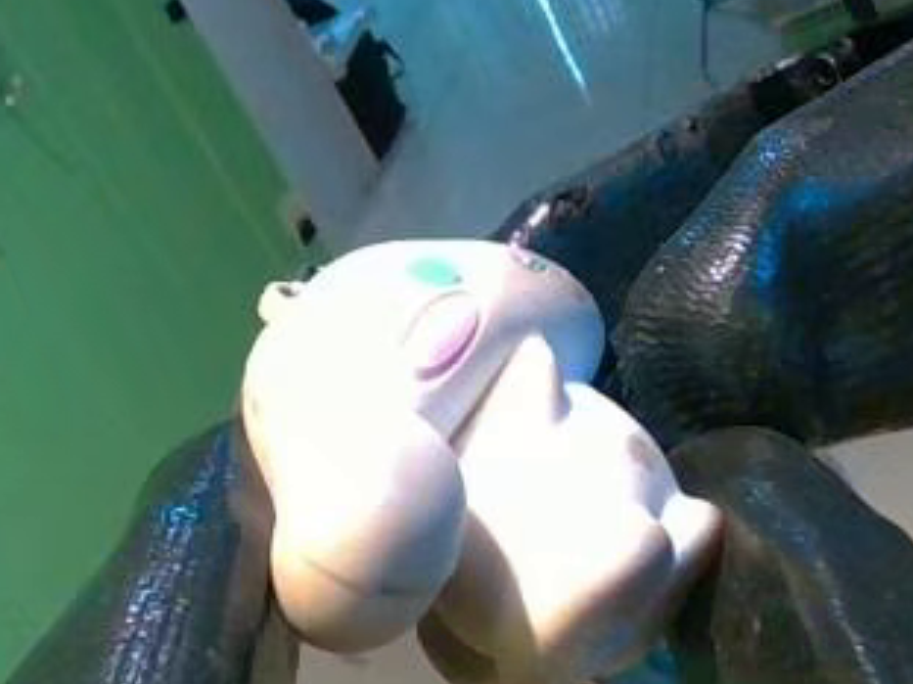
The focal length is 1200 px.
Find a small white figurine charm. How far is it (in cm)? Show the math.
Position in the image: (462, 494)
Edges: (275, 505), (650, 438)
Size in the image = √((650 - 275)² + (505 - 438)²) = 381 px
Physical size ≈ 2.7 cm
Distance = focal length · physical size / size in the image = 1200 · 2.7 / 381 = 8.5 cm
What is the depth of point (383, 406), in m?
0.080
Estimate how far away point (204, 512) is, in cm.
7.7
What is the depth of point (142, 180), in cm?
72.0
